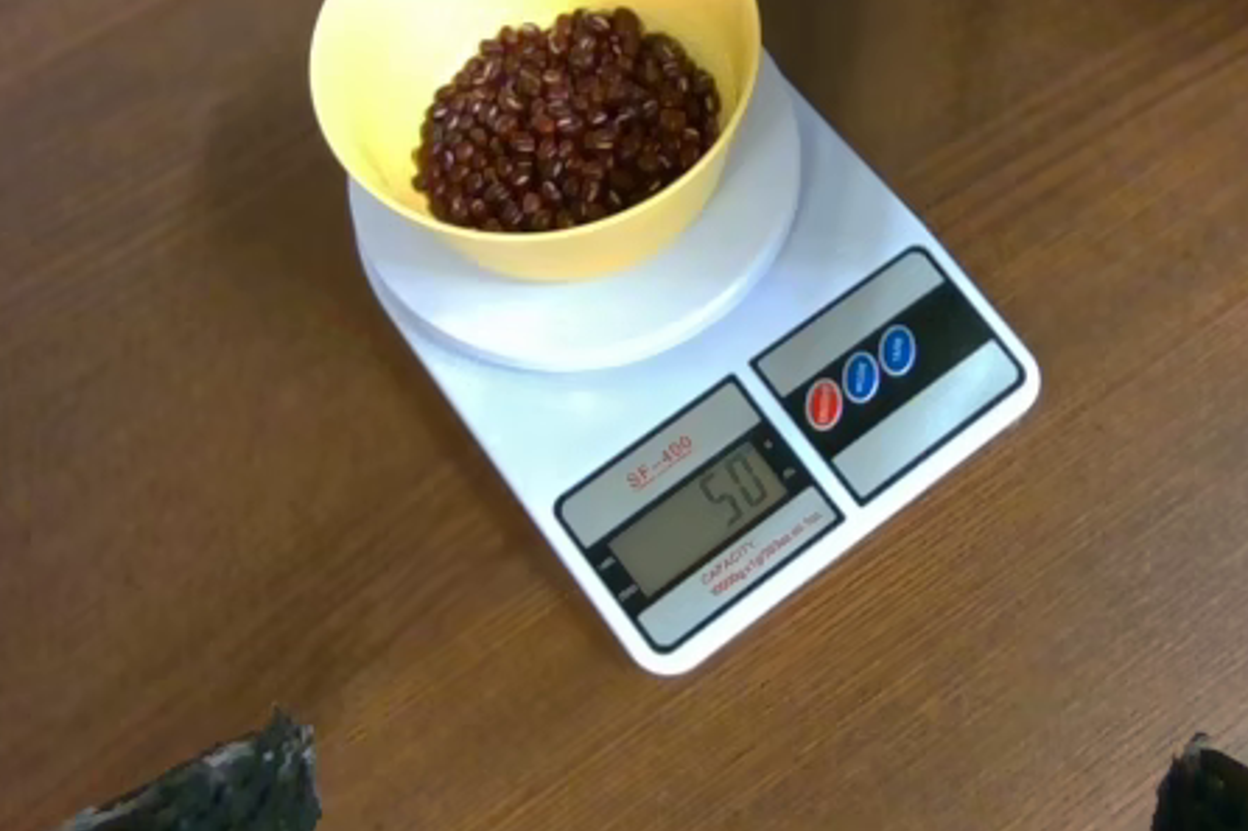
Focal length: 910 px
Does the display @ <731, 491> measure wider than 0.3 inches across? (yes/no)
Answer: Yes
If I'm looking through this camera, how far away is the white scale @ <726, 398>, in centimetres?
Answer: Around 27.6 centimetres.
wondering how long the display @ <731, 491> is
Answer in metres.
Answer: I make the display @ <731, 491> about 0.051 metres.
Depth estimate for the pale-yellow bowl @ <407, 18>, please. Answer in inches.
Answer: Looks like 10.5 inches.
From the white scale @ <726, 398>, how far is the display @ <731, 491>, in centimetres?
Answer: My estimate is 2.8 centimetres.
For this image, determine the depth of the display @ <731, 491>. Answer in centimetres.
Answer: The camera is 27.1 centimetres from the display @ <731, 491>.
